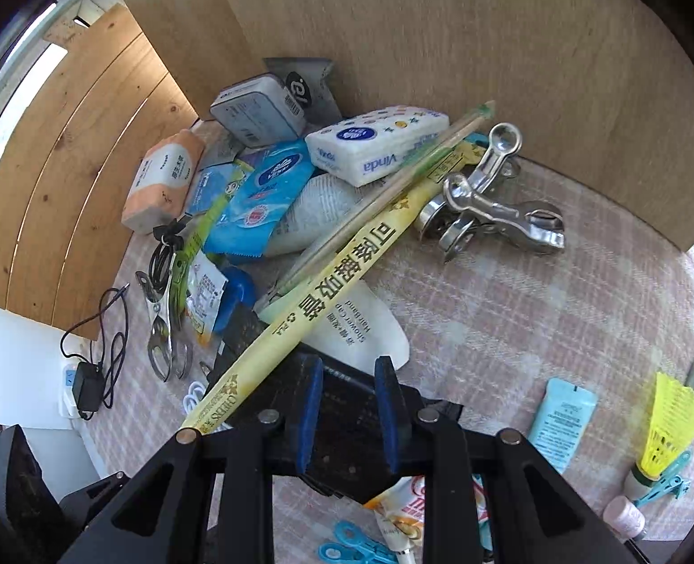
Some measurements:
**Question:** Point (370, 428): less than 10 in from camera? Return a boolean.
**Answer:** True

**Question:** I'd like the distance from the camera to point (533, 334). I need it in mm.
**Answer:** Roughly 123 mm.

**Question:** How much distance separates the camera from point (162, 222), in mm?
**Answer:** Depth: 244 mm.

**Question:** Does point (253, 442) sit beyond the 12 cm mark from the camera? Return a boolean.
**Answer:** False

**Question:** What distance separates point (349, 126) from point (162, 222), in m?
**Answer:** That's roughly 0.226 m.

